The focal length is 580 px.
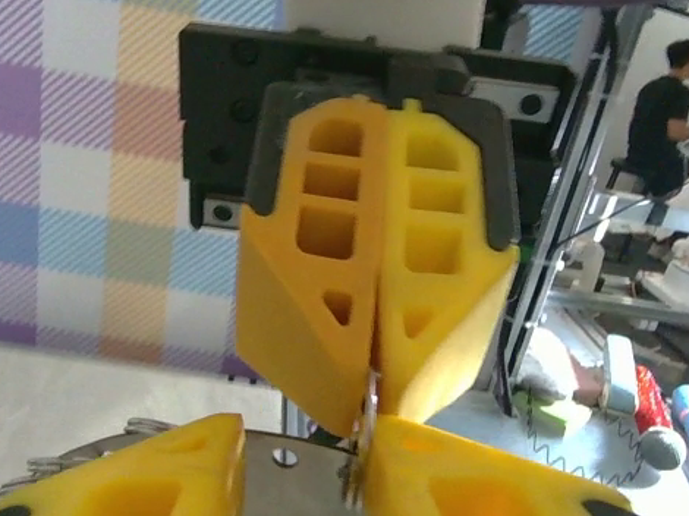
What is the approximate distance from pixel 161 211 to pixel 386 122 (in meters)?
0.658

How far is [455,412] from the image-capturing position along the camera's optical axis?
30.60 inches

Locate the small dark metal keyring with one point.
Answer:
(367,405)

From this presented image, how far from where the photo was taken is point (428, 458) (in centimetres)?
7.7

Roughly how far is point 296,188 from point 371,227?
15mm

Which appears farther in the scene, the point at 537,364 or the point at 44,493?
the point at 537,364

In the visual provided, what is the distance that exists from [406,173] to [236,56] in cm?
5.6

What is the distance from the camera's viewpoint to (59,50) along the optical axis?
638 mm

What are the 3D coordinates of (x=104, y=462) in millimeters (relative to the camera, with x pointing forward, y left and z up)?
(73, 31, -27)

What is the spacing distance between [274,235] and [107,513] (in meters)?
0.048

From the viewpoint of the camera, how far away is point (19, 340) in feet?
2.569

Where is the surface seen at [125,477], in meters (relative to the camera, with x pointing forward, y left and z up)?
(0.071, 0.028, -0.028)

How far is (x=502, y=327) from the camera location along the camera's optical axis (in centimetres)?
81.5

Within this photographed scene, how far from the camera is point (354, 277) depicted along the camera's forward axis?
0.096 metres

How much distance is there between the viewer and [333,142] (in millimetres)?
117

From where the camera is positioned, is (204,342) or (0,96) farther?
(204,342)

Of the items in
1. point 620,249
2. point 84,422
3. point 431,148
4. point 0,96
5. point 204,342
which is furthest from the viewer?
point 620,249

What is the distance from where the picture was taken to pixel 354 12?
142 mm
